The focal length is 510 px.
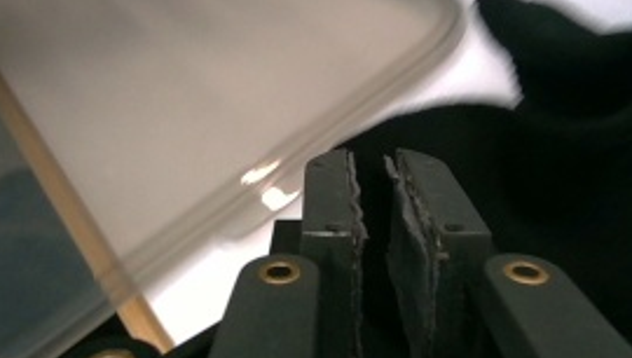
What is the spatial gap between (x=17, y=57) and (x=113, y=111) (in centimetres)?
6.6

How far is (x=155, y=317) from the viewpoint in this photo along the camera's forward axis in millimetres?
149

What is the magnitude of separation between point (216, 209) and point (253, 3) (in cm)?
10.8

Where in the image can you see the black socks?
(581, 148)

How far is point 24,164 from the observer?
190 mm

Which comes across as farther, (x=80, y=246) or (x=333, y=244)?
(x=80, y=246)

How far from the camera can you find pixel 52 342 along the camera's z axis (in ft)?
0.485

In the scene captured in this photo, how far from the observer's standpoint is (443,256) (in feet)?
0.238

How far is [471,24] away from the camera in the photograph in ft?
0.663

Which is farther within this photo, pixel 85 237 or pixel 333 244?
pixel 85 237

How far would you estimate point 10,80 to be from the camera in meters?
0.218

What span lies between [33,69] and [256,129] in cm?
11.1

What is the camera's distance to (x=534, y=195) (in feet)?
0.420

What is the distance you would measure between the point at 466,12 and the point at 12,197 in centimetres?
18.7

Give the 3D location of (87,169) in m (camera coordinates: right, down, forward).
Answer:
(-0.082, -0.004, 0.184)

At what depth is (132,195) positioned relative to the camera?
0.574ft

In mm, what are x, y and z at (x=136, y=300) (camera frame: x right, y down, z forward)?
(-53, 36, 153)

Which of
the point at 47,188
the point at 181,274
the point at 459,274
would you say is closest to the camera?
the point at 459,274
